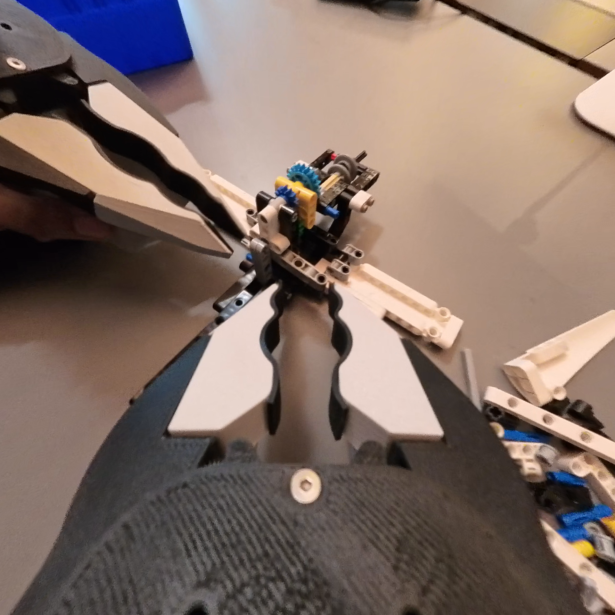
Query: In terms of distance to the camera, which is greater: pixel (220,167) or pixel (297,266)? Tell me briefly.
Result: Probably pixel (220,167).
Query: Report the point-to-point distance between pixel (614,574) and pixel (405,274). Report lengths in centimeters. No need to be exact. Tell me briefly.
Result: Straight line: 17 centimeters.
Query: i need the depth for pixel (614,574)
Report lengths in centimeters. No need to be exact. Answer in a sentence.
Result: The camera is 12 centimeters from pixel (614,574).
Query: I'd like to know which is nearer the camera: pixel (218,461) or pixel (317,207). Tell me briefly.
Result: Pixel (218,461), it seems.
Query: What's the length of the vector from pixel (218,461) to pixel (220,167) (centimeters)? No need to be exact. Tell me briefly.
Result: Close to 23 centimeters.
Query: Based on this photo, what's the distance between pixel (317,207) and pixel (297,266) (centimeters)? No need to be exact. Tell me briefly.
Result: Approximately 4 centimeters.
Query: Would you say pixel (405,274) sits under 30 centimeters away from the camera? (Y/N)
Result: Y
